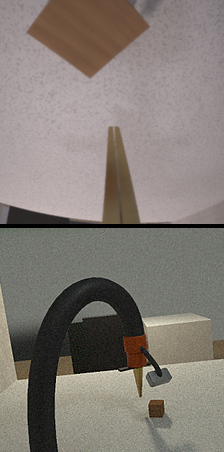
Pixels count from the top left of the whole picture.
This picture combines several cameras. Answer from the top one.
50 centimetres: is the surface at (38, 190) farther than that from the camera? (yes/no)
no

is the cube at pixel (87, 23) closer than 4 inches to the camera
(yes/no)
yes

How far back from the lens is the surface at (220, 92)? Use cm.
The surface at (220, 92) sits about 15.0 centimetres away.

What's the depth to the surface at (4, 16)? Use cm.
Close to 9.1 centimetres.

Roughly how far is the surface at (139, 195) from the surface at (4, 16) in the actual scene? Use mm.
The distance is about 350 millimetres.

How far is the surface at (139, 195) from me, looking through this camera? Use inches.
It's 13.0 inches away.

